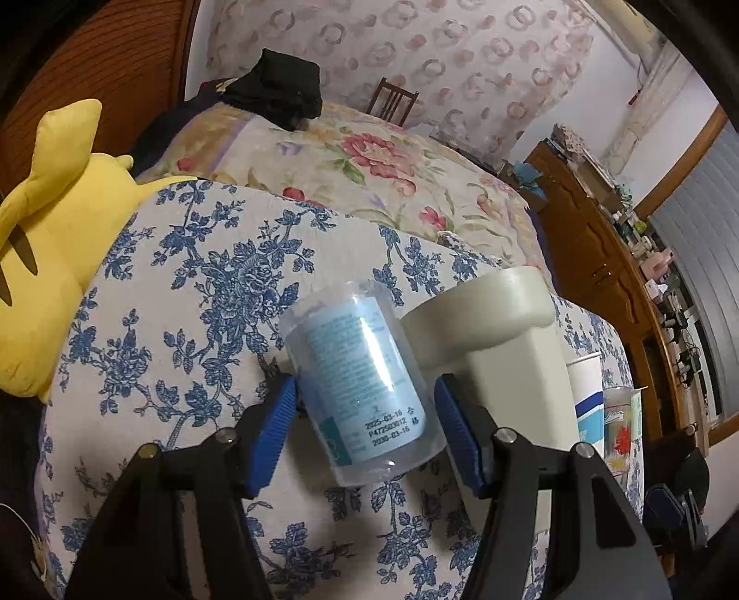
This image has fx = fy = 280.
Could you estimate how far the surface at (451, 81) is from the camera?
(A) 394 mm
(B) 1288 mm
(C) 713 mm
(B) 1288 mm
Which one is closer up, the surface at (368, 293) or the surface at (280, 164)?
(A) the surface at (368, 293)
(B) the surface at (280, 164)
(A) the surface at (368, 293)
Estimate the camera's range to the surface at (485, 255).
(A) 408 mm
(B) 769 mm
(B) 769 mm
